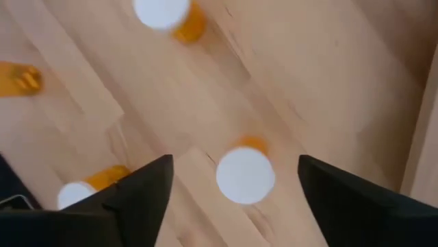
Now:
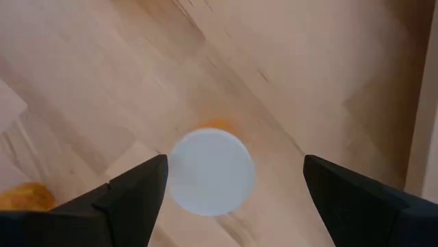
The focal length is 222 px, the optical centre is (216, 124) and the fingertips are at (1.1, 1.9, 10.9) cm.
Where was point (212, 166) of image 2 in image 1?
[246, 171]
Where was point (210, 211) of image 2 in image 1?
[238, 199]
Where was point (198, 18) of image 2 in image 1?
[245, 61]
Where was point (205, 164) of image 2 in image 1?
[242, 169]
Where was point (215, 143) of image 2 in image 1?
[250, 156]
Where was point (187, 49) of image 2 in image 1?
[236, 83]
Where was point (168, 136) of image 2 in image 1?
[215, 144]
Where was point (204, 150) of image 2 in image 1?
[242, 160]
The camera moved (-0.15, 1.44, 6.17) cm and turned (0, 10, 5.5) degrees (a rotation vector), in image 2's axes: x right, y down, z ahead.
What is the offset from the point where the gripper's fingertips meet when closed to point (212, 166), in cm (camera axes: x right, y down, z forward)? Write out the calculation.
Same point in image 1: (246, 171)
Lens distortion: small
Without the rotation = (246, 171) rotated by (0, -10, -5.5) degrees = (211, 169)
Shift in y = 169 - 166 = 3 px, too small to triangulate
Depth ≈ 10.8 cm
Right of the camera = (x - centre x) × depth / focal length = (212 - 216) × 10.8 / 222 = -0.2 cm
Down from the camera = (y - centre y) × depth / focal length = (166 - 124) × 10.8 / 222 = 2.0 cm
Offset = (right, down, depth) - fingertips = (-0.2, 2.0, 10.8) - (1.1, 1.9, 10.9) = (-1.3, 0.1, -0.1) cm
Between the fingers? yes
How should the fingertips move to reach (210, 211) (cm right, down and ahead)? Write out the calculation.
Same point in image 1: (238, 199)
Lens distortion: small
Without the rotation = (238, 199) rotated by (0, -10, -5.5) degrees = (206, 198)
Shift in y = 198 - 211 = -13 px
Pixels from centre = 198 - 124 = 74 px
Depth = (focal length × move down - pixels from centre × move ahead) / shift = (222 × 1.44 - 74 × 6.17) / (-13) = (319.68 - 456.58) / (-13) = -136.9 / (-13) = 10.5 cm
Right of the camera = (x - centre x) × depth / focal length = (210 - 216) × 10.5 / 222 = -0.3 cm
Down from the camera = (y - centre y) × depth / focal length = (211 - 124) × 10.5 / 222 = 4.1 cm
Offset = (right, down, depth) - fingertips = (-0.3, 4.1, 10.5) - (1.1, 1.9, 10.9) = (-1.4, 2.2, -0.4) cm
Between the fingers? no
